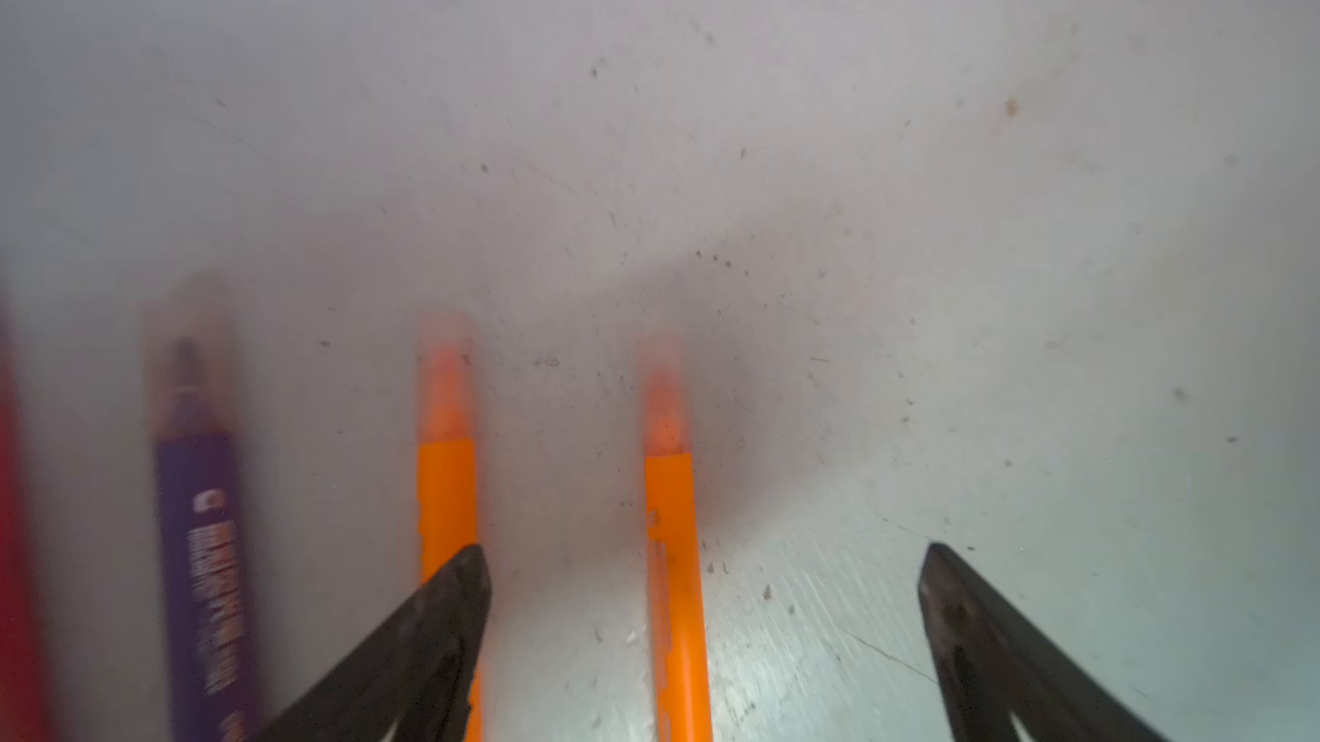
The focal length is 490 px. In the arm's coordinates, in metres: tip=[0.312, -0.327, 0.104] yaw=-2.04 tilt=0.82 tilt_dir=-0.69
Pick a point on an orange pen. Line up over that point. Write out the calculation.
Orange pen: pixel (677, 550)
Going straight down, the gripper lands at: (659, 539)
Gap right in the image ~ 0.005 m
Gap up in the image ~ -0.003 m
Image right, in the arm's axes = (cos(yaw), sin(yaw)) = (cos(-2.04), sin(-2.04)) = (-0.452, -0.892)
Image up, in the arm's axes = (-sin(yaw), cos(yaw)) = (0.892, -0.452)
Move = gap right * image right + gap up * image up = 0.005 * (-0.452, -0.892) + (-0.003) * (0.892, -0.452) = (-0.005, -0.003) m
Target = tip + move = (0.312, -0.327) + (-0.005, -0.003) = (0.307, -0.330) m
Distance to move = sqrt((-0.005)**2 + (-0.003)**2) = 0.006 m
Lined up before moving (within 0.02 m)? 0.006 < 0.02, so yes
